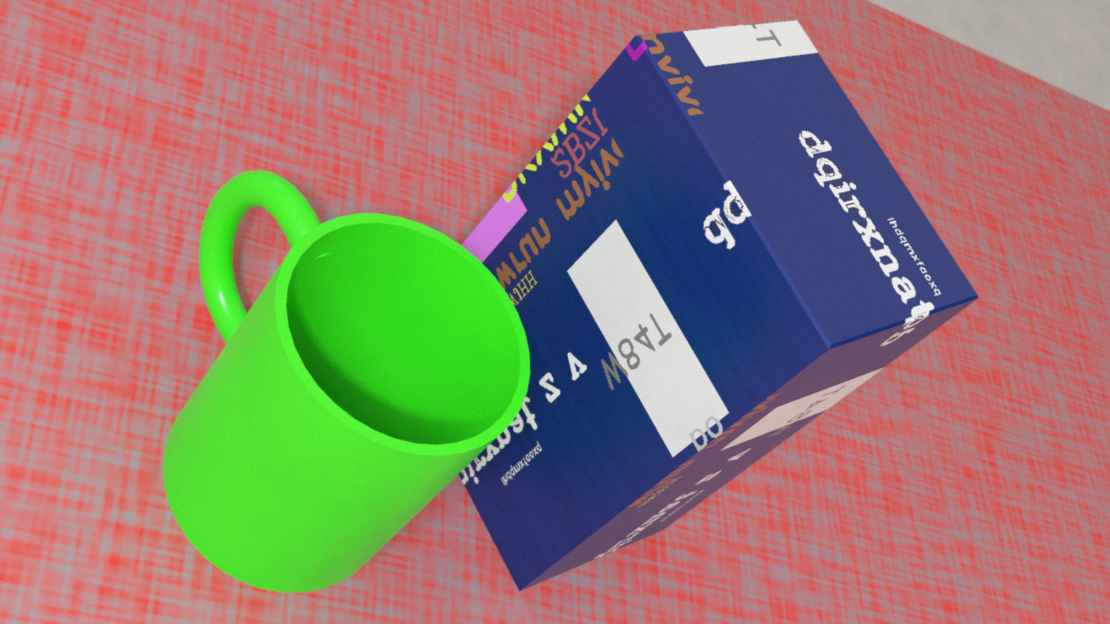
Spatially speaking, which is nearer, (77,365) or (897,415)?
(77,365)

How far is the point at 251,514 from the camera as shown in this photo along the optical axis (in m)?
0.389

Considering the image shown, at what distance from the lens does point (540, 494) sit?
442 mm

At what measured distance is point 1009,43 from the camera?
2.305 metres

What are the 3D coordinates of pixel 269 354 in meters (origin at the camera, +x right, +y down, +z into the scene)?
(-0.071, 0.010, 0.358)

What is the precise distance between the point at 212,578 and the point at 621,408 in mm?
126

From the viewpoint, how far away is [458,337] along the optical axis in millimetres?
413

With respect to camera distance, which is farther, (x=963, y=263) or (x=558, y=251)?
(x=963, y=263)

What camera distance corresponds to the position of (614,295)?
0.401 m

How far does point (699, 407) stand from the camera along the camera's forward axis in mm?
385

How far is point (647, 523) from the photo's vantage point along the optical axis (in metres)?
0.466

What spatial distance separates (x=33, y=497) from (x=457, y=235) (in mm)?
188

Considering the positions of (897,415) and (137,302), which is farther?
(897,415)

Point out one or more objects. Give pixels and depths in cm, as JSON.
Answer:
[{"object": "mug", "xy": [372, 354], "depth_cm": 43.7}]

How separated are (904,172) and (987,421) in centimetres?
13.6

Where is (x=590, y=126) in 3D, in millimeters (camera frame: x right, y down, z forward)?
(10, -51, 395)

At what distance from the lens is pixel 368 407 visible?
452 mm

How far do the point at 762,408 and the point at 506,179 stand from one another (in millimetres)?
207
